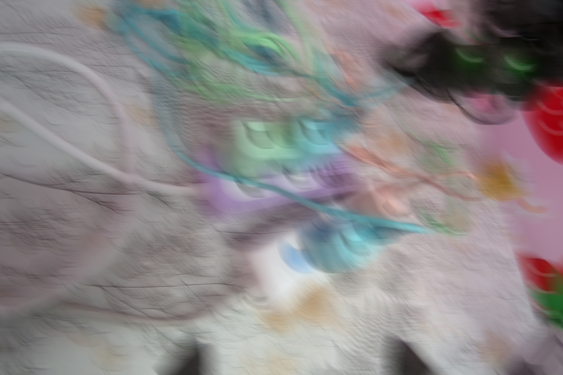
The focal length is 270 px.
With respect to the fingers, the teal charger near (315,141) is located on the right.
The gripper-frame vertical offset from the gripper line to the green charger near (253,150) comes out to four centimetres up.
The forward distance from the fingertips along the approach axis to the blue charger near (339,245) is eleven centimetres.
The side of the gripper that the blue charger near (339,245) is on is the right.
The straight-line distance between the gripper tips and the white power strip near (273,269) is twelve centimetres.
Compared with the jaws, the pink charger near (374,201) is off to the right.
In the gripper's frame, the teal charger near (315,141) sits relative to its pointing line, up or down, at three centimetres up.
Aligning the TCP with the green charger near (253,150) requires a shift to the left.
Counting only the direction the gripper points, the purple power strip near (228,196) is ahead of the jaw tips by twelve centimetres.
